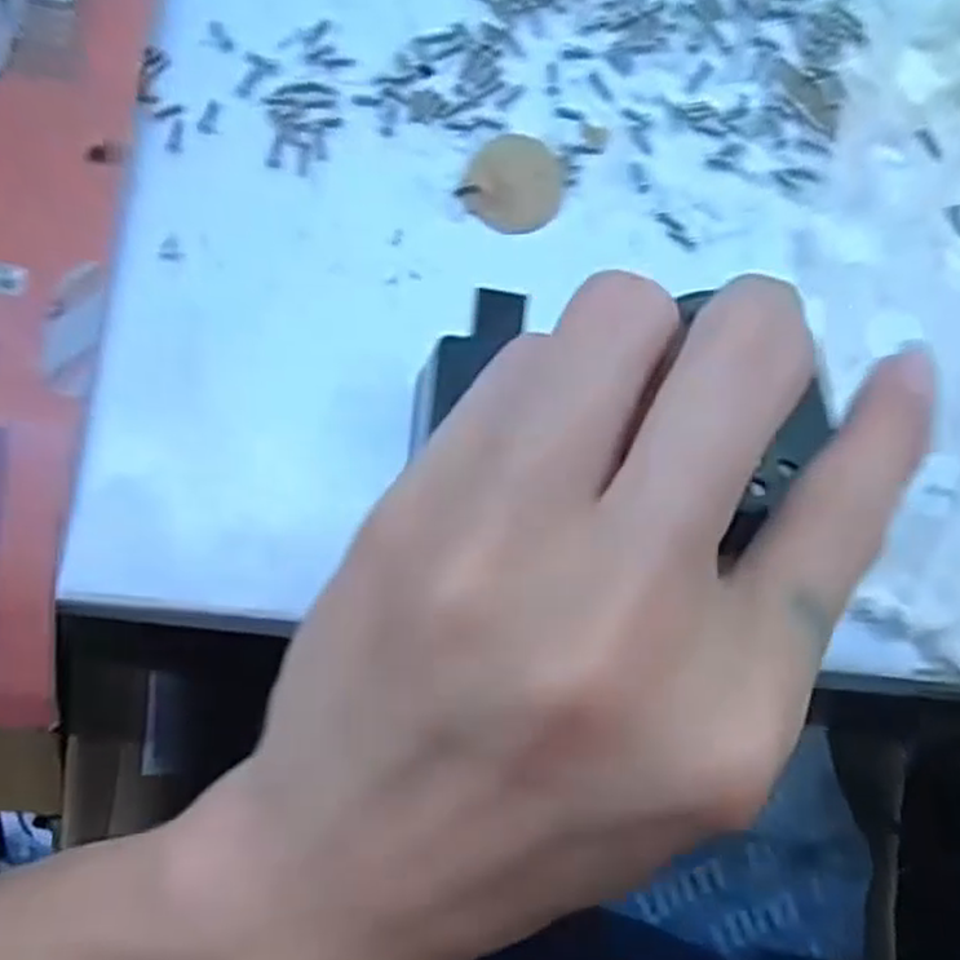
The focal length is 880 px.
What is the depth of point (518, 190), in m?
0.26
